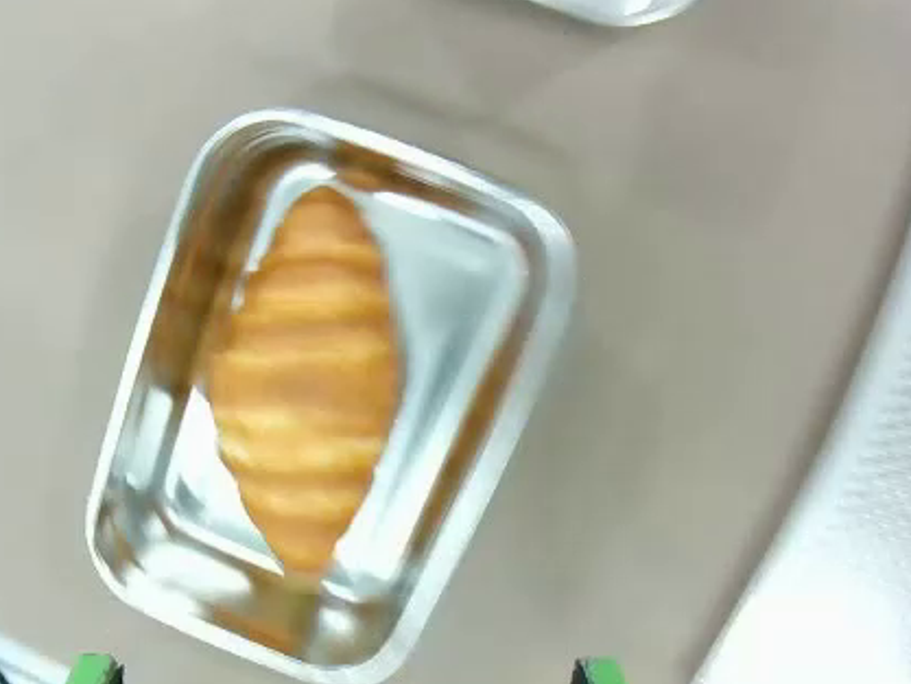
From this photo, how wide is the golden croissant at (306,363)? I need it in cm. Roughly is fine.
7 cm.
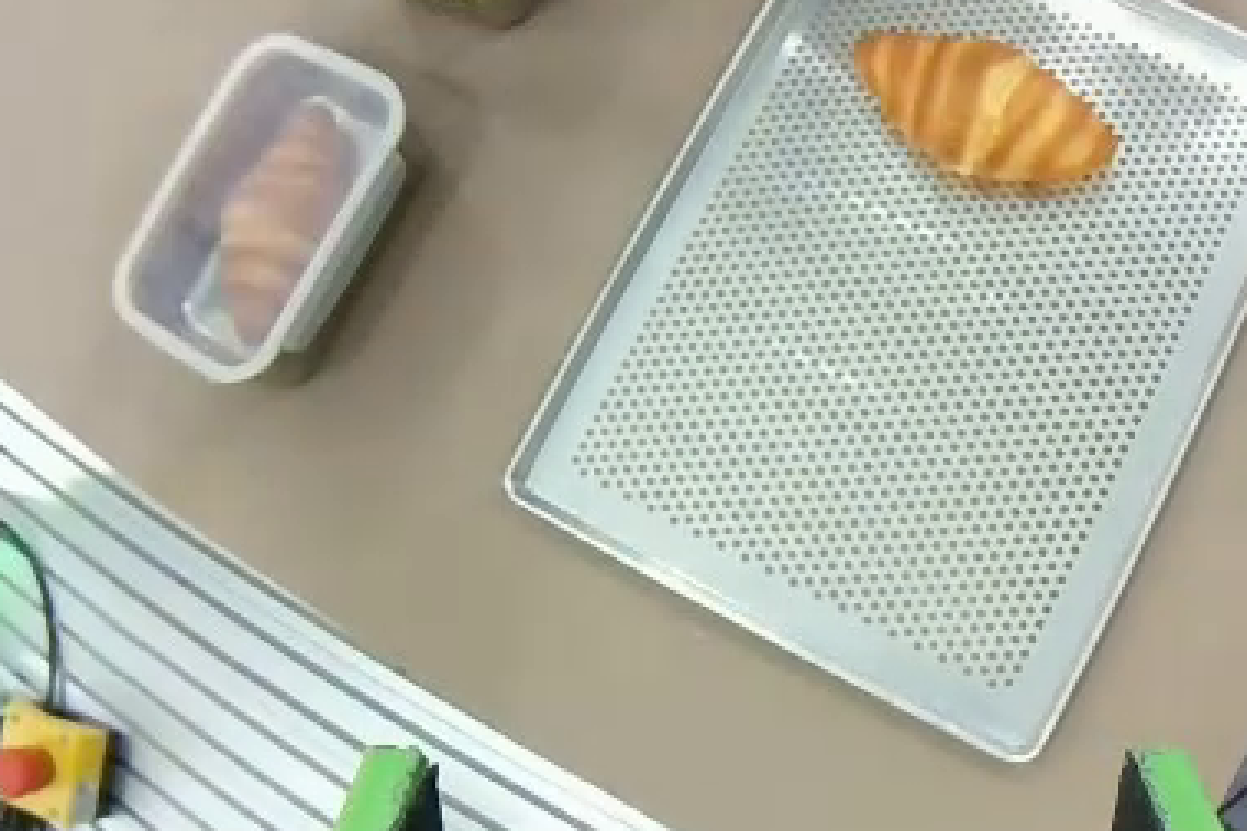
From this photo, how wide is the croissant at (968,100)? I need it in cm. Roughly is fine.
7 cm.
